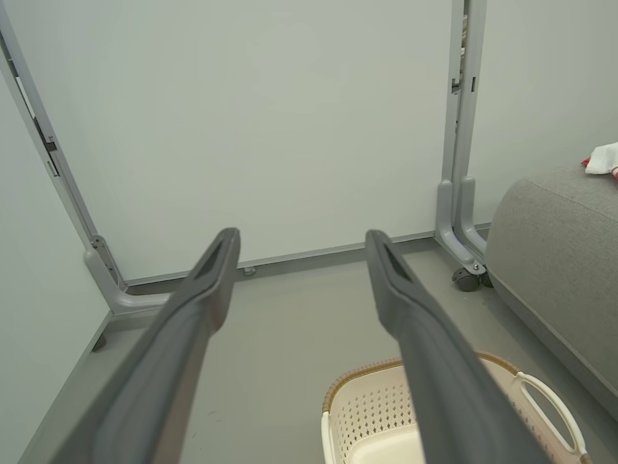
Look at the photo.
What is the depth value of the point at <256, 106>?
The point at <256, 106> sits about 0.73 m away.
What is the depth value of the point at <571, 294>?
The point at <571, 294> sits about 0.51 m away.
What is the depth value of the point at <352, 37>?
The point at <352, 37> sits about 0.69 m away.
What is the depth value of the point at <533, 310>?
The point at <533, 310> sits about 0.60 m away.
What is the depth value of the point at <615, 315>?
The point at <615, 315> sits about 0.44 m away.
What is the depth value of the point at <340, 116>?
The point at <340, 116> sits about 0.77 m away.
